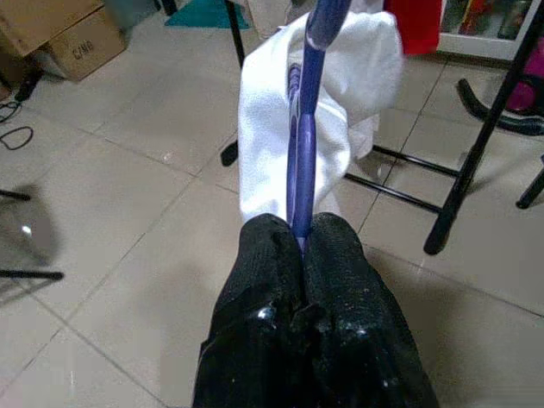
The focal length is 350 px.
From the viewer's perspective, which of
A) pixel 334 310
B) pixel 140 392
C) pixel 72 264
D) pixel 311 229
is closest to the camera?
pixel 334 310

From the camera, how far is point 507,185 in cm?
89.3

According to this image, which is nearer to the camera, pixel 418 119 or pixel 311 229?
pixel 311 229

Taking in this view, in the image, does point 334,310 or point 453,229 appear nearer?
point 334,310

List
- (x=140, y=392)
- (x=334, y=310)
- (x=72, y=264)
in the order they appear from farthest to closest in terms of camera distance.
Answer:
(x=72, y=264) → (x=140, y=392) → (x=334, y=310)

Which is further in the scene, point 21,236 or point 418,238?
point 21,236

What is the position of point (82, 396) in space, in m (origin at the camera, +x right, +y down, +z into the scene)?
(-0.428, 0.434, 0.775)

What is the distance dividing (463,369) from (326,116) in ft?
2.336

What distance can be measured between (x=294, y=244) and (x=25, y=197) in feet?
4.415

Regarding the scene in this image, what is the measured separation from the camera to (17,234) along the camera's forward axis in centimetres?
107.0

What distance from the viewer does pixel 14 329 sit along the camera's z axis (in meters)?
0.898

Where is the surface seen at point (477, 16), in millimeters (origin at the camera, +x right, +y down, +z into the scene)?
(633, -577, 1056)

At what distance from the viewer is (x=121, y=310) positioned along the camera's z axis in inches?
33.90

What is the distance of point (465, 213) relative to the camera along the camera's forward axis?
34.19 inches

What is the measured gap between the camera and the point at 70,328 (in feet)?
2.848

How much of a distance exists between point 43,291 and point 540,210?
4.290ft

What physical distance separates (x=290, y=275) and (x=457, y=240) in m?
0.882

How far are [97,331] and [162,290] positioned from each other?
18.4cm

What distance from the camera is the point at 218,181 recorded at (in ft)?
3.368

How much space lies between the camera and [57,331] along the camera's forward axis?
87.1 centimetres

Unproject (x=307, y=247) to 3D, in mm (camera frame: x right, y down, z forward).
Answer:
(9, 11, 83)

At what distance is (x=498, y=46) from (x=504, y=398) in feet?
3.232

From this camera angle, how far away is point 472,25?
1083mm
